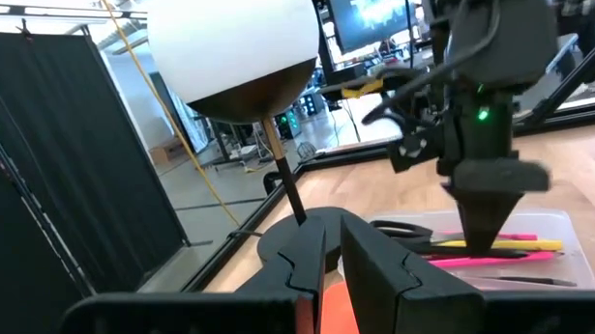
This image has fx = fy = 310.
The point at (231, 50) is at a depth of 31.0 centimetres.
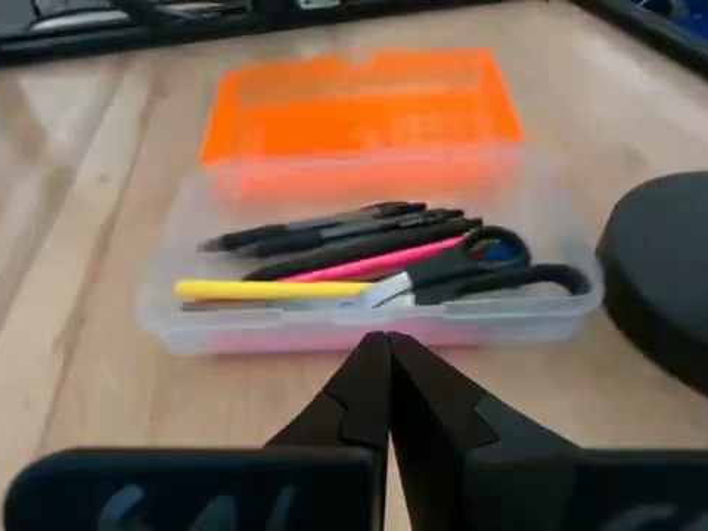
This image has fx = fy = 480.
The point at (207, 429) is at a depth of 21.1 centimetres.
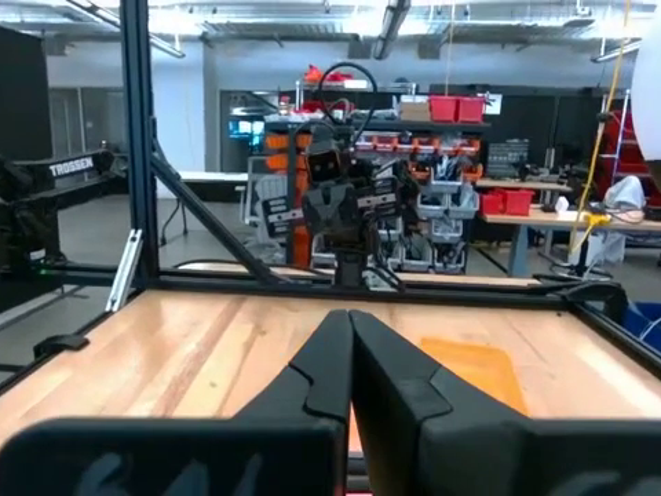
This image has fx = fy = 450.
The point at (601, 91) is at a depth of 423.4 centimetres.
